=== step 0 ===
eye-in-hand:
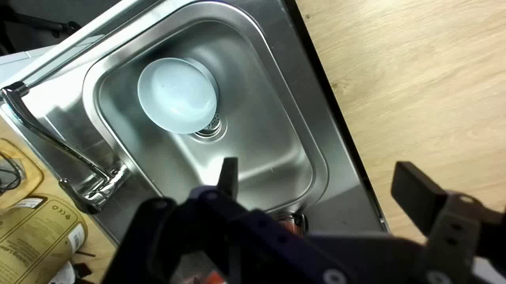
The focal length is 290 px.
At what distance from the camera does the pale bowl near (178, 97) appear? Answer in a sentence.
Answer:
The camera is separated from the pale bowl near (178, 97) by 0.70m.
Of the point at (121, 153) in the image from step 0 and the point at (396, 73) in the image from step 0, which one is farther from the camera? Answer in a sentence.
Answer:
Between the point at (396, 73) in the image from step 0 and the point at (121, 153) in the image from step 0, the more distant from the lens is the point at (121, 153) in the image from step 0.
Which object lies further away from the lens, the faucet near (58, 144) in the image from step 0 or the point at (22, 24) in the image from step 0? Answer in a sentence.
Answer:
Seen from the camera, of the faucet near (58, 144) in the image from step 0 and the point at (22, 24) in the image from step 0 the further one is the point at (22, 24) in the image from step 0.
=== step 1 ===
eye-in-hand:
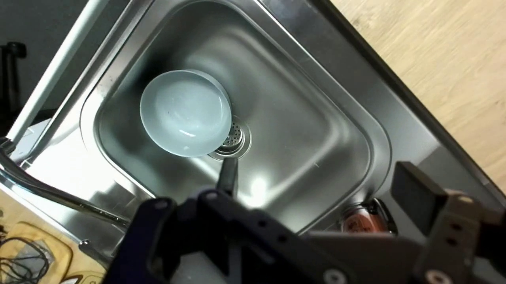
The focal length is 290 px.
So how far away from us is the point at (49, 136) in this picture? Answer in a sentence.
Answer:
The point at (49, 136) appears at a camera distance of 0.53m.
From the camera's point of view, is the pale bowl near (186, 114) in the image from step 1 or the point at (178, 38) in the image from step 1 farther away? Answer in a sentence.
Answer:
When the point at (178, 38) in the image from step 1 and the pale bowl near (186, 114) in the image from step 1 are compared by camera distance, the farther is the pale bowl near (186, 114) in the image from step 1.
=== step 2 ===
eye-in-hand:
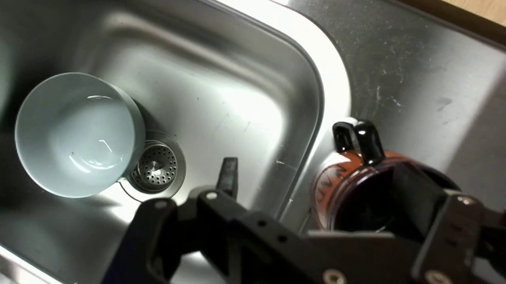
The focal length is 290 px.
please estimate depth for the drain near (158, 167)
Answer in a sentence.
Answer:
The distance from the camera to the drain near (158, 167) is 0.47m.
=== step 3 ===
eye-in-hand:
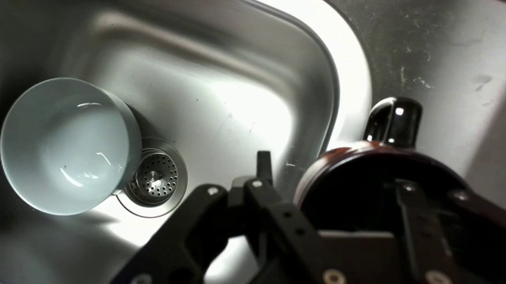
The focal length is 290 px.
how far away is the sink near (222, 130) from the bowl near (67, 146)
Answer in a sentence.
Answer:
The segment joining the bowl near (67, 146) and the sink near (222, 130) has a length of 0.24m.
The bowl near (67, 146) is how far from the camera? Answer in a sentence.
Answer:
Measured from the camera, the bowl near (67, 146) is 0.44m away.
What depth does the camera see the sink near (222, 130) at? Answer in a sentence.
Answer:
The sink near (222, 130) appears at a camera distance of 0.42m.
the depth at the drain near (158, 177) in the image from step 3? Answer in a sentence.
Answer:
Along the camera's viewing axis, the drain near (158, 177) in the image from step 3 is 0.44m out.
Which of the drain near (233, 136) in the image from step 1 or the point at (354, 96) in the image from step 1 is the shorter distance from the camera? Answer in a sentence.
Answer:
Looking at the drain near (233, 136) in the image from step 1 and the point at (354, 96) in the image from step 1, the camera sits closer to the point at (354, 96) in the image from step 1.
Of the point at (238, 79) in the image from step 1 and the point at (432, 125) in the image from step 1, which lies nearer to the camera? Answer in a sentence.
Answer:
In the depth comparison of the point at (238, 79) in the image from step 1 and the point at (432, 125) in the image from step 1, the closer one is the point at (432, 125) in the image from step 1.
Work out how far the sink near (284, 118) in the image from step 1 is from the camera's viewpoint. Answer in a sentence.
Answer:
Along the camera's viewing axis, the sink near (284, 118) in the image from step 1 is 0.61m out.
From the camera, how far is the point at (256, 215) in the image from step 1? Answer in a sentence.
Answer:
From the lens, the point at (256, 215) in the image from step 1 is about 0.10m away.
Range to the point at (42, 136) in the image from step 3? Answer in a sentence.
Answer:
Looking through the camera, the point at (42, 136) in the image from step 3 is about 0.42m away.
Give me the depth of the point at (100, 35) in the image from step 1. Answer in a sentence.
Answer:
The depth of the point at (100, 35) in the image from step 1 is 0.44m.
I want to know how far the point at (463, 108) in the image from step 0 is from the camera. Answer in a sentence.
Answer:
The distance from the camera to the point at (463, 108) in the image from step 0 is 0.49m.
